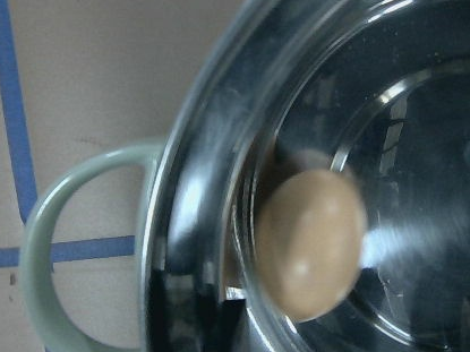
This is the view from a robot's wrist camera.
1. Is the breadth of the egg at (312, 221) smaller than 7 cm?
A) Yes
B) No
A)
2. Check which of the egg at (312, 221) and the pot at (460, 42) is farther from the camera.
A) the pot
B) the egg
A)
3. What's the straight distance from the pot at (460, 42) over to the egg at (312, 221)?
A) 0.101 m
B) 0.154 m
A)
